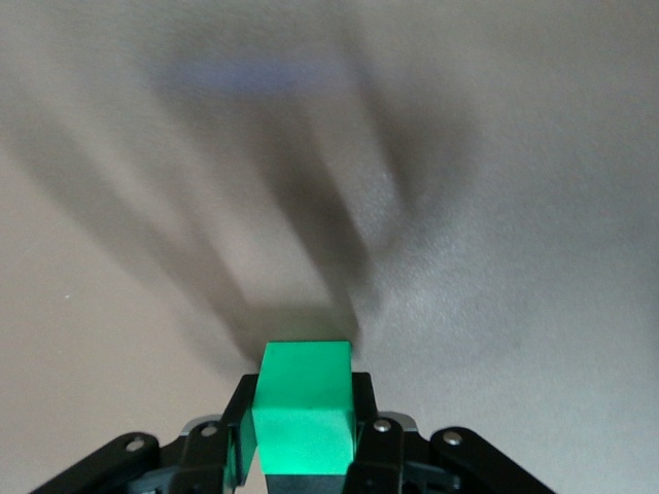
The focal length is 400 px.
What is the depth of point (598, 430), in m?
0.191
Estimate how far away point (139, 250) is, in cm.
14.2
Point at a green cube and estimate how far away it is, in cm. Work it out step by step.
Pixel: (303, 411)
Endpoints: (303, 342), (303, 473)
Size in the image = 473 - 342 = 131 px
Physical size ~ 4.8 cm
Distance = focal length * physical size / size in the image = 400 * 4.8 / 131 = 14.7 cm
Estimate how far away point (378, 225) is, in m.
0.136
